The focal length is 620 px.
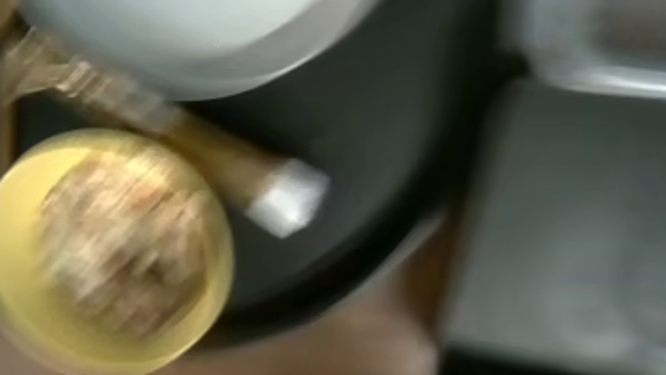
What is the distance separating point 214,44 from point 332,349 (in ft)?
0.593

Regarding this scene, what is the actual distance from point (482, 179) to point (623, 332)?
0.381ft

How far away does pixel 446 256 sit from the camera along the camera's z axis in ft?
1.104

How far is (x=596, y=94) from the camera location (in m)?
0.312

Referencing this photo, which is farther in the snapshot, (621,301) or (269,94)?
(621,301)

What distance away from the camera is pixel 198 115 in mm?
315

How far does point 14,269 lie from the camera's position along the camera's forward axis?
0.307m

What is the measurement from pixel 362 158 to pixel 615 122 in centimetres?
12.6

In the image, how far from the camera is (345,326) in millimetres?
350

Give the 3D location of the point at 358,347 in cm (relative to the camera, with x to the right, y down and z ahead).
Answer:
(1.4, 9.1, 35.4)

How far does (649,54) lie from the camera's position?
0.301 metres

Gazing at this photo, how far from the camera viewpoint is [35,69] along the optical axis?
309 millimetres

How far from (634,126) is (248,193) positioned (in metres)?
0.195

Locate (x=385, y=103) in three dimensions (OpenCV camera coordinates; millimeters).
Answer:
(26, -42, 314)

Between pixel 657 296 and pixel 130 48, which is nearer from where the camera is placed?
pixel 130 48

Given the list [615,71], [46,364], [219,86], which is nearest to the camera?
[615,71]

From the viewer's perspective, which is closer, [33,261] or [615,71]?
[615,71]

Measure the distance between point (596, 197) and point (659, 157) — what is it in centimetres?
3.5

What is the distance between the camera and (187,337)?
0.298 metres

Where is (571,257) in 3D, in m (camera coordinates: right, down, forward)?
(0.125, 0.037, 0.334)

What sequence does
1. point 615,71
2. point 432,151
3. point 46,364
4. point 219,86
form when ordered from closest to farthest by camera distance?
point 615,71 → point 219,86 → point 432,151 → point 46,364

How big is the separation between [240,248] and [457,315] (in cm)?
12.5

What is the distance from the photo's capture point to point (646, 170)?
12.64 inches
